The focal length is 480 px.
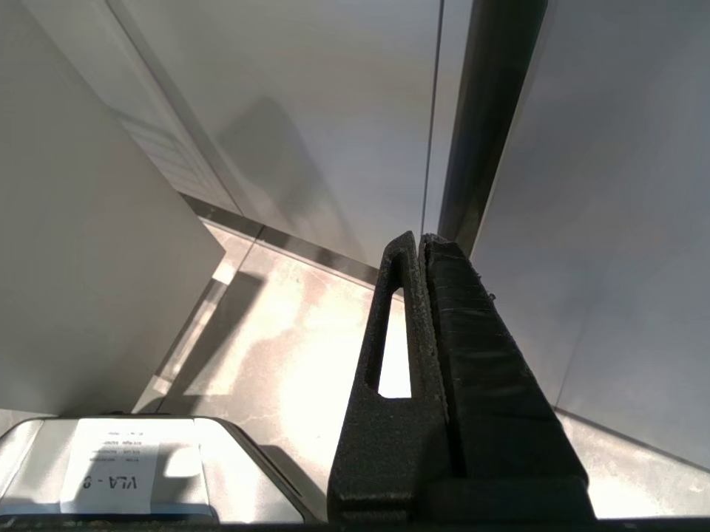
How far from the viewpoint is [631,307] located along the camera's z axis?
0.712 feet

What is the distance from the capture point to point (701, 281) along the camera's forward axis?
0.182 meters

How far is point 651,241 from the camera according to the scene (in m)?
0.178

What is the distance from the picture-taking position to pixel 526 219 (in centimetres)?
20.7
